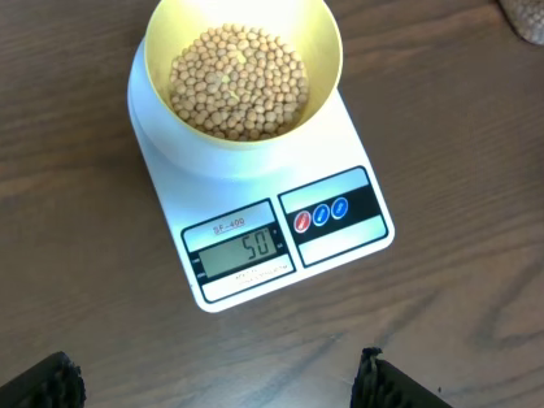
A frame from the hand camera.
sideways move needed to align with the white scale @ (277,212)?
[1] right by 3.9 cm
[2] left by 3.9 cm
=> 1
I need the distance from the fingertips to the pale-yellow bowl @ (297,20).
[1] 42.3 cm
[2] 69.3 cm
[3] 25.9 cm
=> 3
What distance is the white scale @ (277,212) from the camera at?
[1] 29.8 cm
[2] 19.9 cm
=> 1
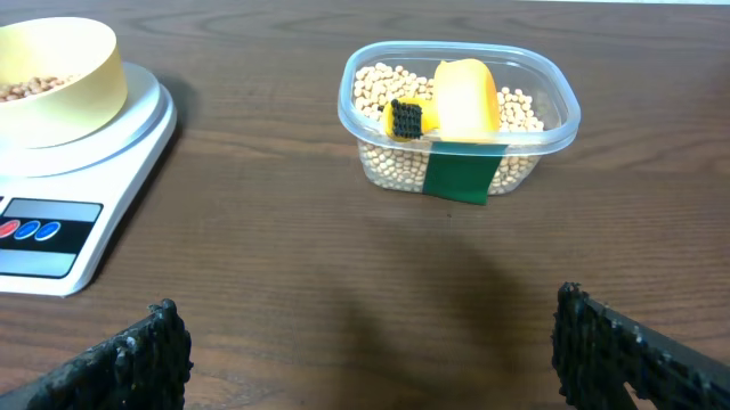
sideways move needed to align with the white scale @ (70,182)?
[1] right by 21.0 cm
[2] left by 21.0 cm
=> 2
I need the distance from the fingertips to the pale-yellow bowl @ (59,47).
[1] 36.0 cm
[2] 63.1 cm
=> 1
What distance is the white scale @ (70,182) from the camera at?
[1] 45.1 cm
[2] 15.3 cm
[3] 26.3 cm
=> 3
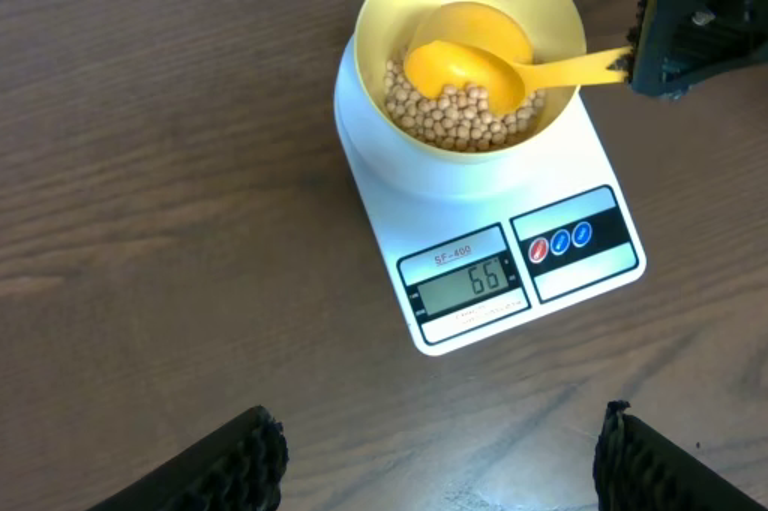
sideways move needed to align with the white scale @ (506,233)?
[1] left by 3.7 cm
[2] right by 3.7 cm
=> 2
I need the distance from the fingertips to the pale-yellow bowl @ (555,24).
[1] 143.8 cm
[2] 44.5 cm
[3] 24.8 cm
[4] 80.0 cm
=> 3
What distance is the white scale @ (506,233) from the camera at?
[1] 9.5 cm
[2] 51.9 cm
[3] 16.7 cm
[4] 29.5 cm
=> 4
